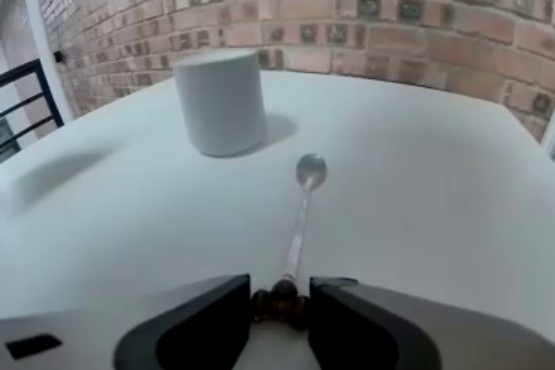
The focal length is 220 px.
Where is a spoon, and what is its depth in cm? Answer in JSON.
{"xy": [310, 171], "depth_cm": 20.4}
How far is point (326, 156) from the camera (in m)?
0.225
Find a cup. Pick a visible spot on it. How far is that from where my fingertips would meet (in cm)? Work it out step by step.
Where the fingertips would meet: at (263, 272), depth ≈ 10.7 cm
Cup: at (216, 84), depth ≈ 18.2 cm
Ahead = object depth - fingertip depth = 18.2 - 10.7 = 7.5 cm
Right of the fingertips ≈ -4.5 cm
Down from the fingertips ≈ -12.2 cm
Distance = √(ahead² + right² + down²) = √(7.5² + (-4.5)² + (-12.2)²) = 15.0 cm
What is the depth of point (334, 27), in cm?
42.7
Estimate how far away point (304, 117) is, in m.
0.303
